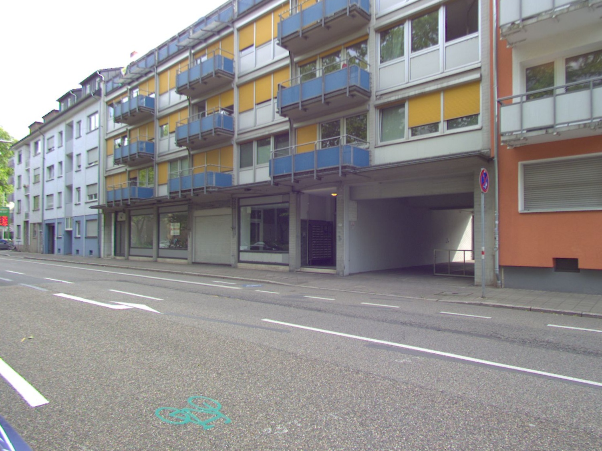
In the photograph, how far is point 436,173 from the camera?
1257cm

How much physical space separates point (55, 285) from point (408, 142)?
12.7m

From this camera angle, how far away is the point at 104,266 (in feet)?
80.3

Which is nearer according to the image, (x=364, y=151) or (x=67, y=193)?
(x=364, y=151)

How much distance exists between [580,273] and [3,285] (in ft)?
57.2

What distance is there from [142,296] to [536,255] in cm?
1052

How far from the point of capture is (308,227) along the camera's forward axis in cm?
1727

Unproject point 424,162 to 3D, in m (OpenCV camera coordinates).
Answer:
(3.67, -1.83, 11.77)

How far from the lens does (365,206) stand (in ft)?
53.4

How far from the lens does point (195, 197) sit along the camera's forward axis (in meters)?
19.8

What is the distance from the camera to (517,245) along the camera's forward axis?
1070cm

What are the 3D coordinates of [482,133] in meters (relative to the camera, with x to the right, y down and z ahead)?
(5.35, -2.65, 11.64)

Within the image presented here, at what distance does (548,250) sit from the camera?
1018 cm

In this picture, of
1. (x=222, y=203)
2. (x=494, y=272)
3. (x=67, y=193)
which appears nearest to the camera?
(x=494, y=272)

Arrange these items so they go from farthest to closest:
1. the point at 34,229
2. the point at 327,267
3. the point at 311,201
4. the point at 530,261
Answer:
the point at 34,229, the point at 311,201, the point at 327,267, the point at 530,261

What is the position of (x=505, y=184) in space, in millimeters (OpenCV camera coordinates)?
(5707, -1114, 10952)

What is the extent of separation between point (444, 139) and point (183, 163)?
1570 cm

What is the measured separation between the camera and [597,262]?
31.1 feet

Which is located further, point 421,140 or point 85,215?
point 85,215

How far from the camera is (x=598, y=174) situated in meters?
9.74

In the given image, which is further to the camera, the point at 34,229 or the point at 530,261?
the point at 34,229

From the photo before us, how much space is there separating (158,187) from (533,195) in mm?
21091

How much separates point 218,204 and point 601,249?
16.3 metres
